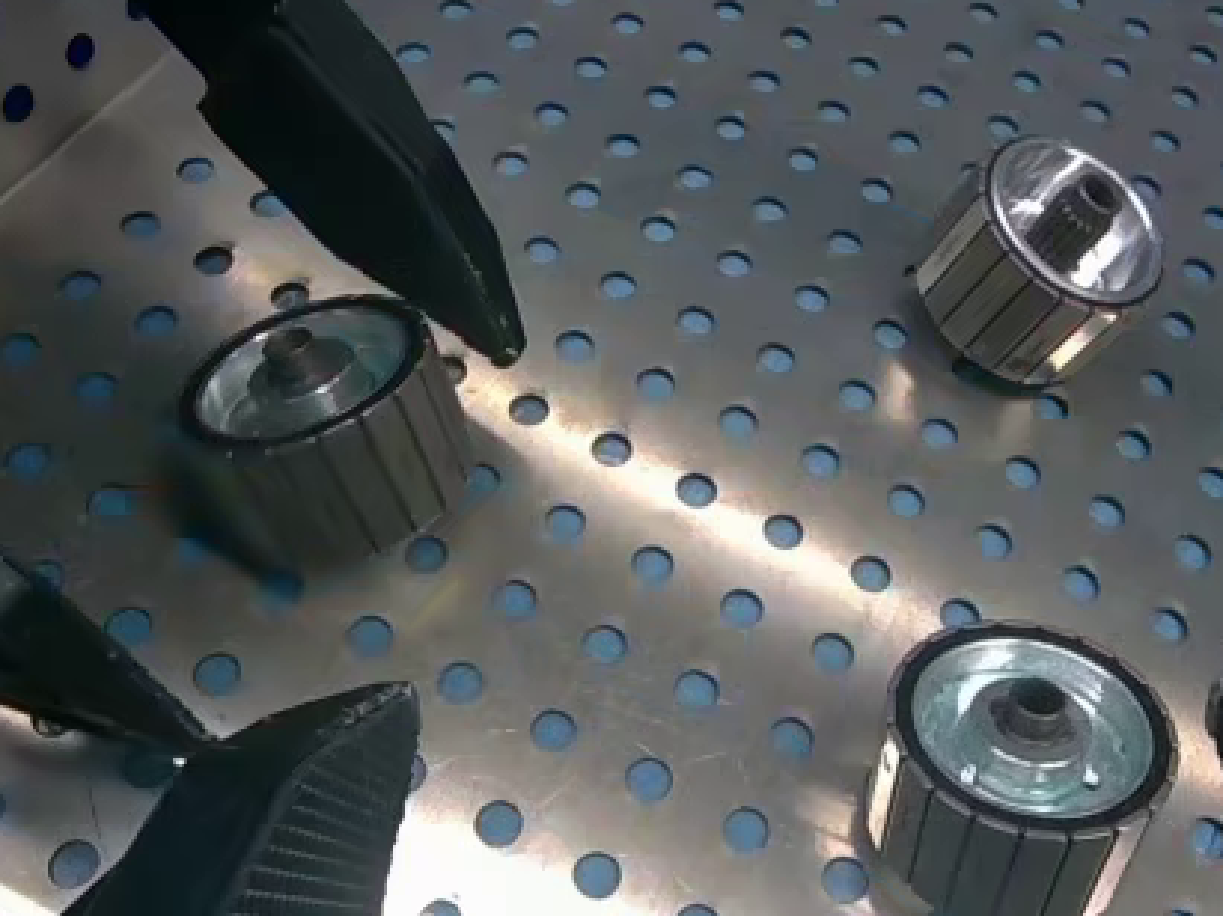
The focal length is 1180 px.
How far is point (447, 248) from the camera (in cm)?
17.6
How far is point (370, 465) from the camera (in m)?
0.169
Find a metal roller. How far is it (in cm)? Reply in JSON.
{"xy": [1031, 756], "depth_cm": 15.2}
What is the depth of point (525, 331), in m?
0.212
